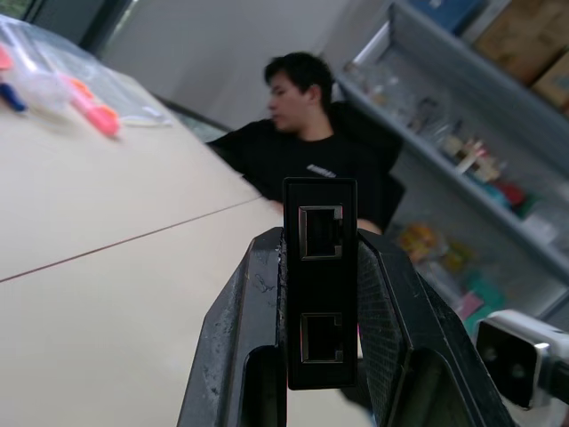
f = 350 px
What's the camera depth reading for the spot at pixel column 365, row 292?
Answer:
8.1cm.
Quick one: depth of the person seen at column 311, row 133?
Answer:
95.2cm.
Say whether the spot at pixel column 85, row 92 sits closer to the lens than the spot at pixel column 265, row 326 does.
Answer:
No.
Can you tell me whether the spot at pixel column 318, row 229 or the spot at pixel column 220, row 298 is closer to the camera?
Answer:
The spot at pixel column 220, row 298.
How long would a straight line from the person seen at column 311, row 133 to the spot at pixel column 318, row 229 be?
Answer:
89.0cm.
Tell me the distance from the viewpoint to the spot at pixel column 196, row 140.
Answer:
74.7cm.
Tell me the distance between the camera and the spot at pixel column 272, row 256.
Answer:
7.7cm.
